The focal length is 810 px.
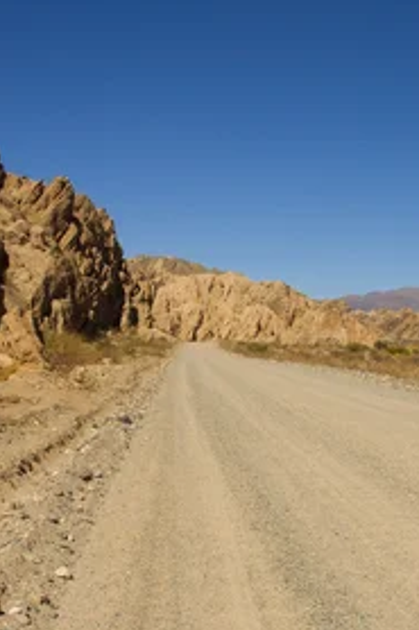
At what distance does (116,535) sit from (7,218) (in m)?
38.3

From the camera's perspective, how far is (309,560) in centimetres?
650

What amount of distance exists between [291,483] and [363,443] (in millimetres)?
3083

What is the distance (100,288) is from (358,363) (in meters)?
36.1

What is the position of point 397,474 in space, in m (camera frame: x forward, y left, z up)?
(9.72, -2.30, -1.96)

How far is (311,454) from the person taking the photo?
11.5 m

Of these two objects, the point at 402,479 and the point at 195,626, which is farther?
the point at 402,479

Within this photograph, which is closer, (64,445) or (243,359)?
(64,445)

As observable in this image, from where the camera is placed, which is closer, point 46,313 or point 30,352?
point 30,352

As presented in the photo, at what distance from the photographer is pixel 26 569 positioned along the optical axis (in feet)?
21.4

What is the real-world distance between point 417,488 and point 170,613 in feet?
14.0

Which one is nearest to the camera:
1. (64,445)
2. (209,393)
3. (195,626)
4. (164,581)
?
(195,626)

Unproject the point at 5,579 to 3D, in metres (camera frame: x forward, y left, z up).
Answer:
(6.30, 1.56, -2.03)

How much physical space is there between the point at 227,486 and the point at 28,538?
9.55 feet

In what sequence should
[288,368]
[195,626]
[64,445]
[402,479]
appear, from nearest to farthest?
1. [195,626]
2. [402,479]
3. [64,445]
4. [288,368]

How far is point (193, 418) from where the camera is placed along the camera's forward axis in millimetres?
16770

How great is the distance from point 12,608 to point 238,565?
70.5 inches

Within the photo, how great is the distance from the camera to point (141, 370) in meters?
37.2

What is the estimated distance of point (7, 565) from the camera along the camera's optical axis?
661cm

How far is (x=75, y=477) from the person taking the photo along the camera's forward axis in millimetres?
10428

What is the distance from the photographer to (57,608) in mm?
5691

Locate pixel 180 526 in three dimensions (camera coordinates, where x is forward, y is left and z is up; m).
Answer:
(7.80, 0.28, -2.05)

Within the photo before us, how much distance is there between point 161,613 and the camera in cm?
551
